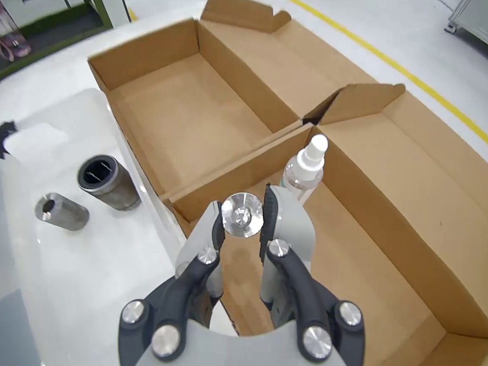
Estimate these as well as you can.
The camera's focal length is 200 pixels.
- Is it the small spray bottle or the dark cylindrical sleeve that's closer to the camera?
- The small spray bottle sits closer.
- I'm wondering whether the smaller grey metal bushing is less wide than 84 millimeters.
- Yes.
